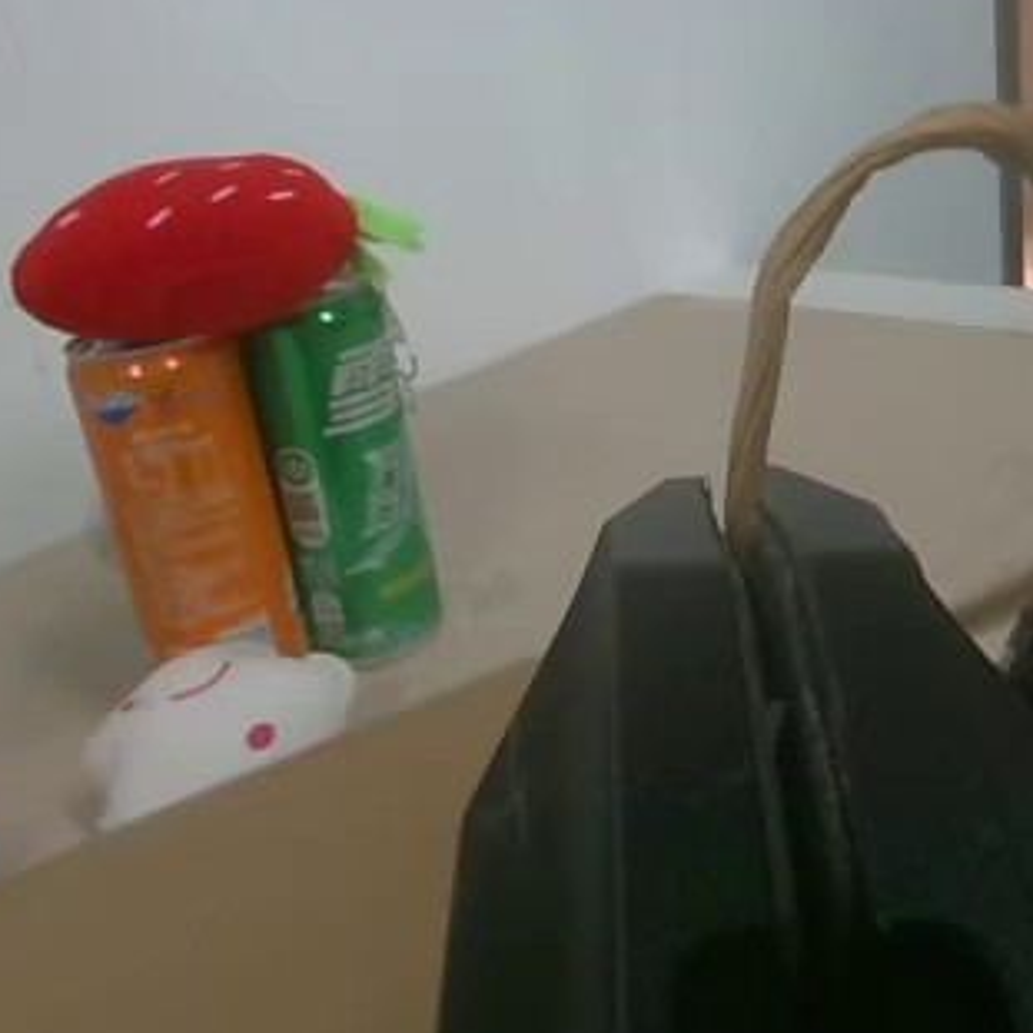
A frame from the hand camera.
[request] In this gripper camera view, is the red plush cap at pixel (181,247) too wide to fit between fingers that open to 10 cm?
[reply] no
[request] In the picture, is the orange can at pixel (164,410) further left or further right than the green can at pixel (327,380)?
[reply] left
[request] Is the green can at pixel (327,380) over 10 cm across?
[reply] no
